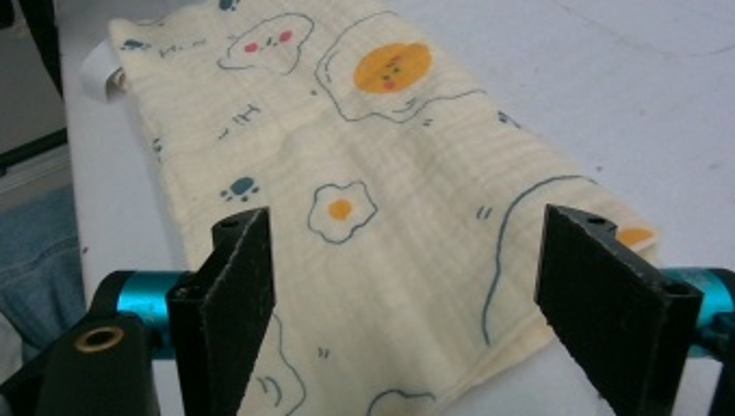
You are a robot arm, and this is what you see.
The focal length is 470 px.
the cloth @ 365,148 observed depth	19.3 centimeters
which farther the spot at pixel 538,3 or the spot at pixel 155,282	the spot at pixel 538,3
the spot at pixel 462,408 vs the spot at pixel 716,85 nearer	the spot at pixel 462,408
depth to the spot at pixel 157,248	19.6 centimeters
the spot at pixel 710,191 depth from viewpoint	16.3 centimeters
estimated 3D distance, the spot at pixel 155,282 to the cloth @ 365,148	12.8 centimeters
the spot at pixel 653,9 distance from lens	23.0 centimeters
